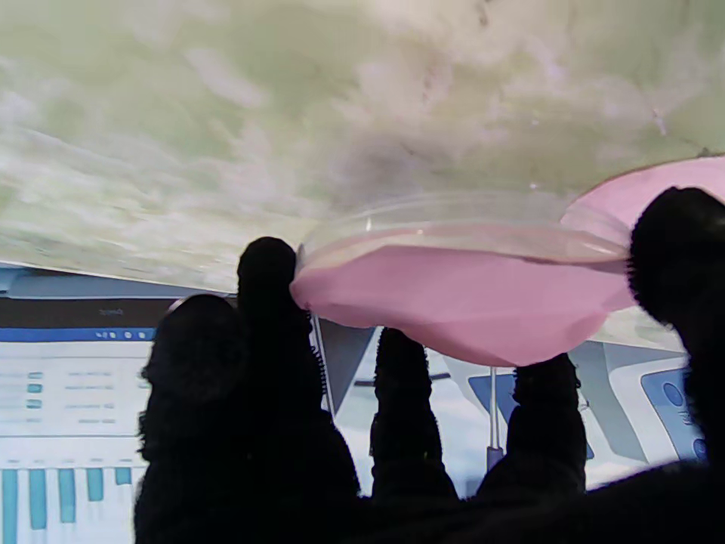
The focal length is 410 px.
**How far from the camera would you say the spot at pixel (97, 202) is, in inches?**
9.2 inches

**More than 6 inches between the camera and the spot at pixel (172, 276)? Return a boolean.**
True

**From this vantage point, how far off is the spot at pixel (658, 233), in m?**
0.071 metres

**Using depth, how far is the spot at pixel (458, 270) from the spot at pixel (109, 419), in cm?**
43.1 centimetres

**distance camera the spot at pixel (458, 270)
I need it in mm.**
88 millimetres

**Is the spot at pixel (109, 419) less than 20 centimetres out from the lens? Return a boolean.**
False

